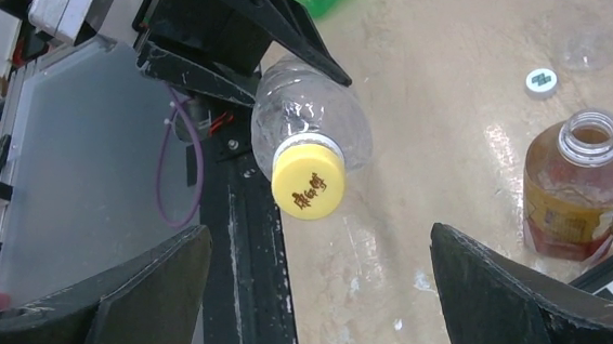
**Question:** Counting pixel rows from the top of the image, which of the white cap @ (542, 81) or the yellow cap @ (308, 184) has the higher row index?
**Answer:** the yellow cap

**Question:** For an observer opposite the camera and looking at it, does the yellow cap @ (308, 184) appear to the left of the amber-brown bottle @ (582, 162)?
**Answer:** no

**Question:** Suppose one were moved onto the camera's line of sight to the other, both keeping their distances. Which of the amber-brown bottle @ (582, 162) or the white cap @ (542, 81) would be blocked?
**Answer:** the white cap

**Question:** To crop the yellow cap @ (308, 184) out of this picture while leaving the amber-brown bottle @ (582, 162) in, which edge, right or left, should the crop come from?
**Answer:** left

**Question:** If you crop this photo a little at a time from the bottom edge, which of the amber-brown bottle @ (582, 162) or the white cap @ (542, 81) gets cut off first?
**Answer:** the amber-brown bottle

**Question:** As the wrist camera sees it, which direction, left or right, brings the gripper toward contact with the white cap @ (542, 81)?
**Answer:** right

